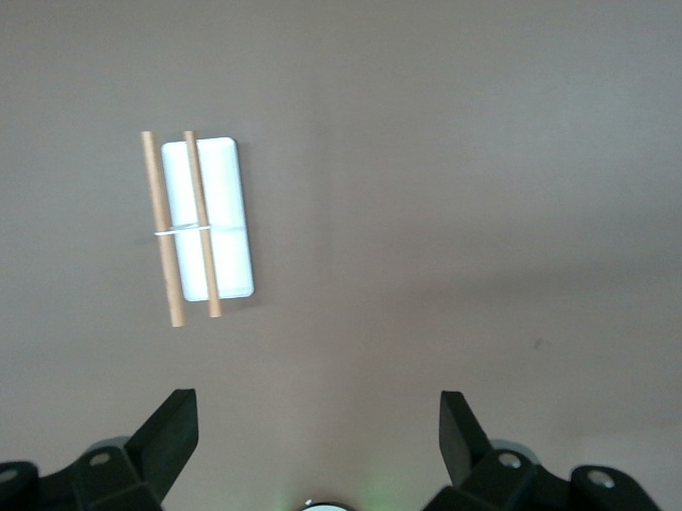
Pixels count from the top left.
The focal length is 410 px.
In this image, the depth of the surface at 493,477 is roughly 9.8 centimeters.
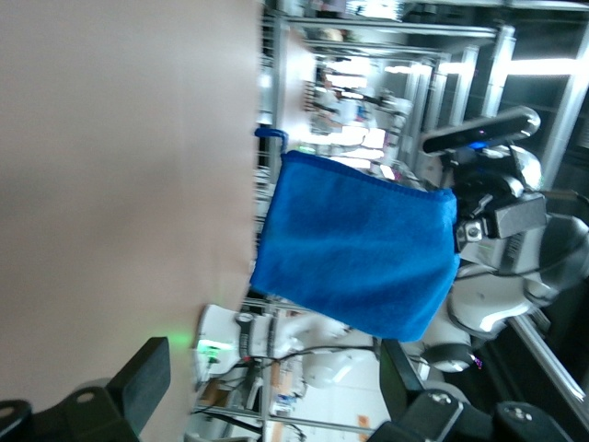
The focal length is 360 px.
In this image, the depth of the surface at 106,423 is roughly 8.9 centimeters.
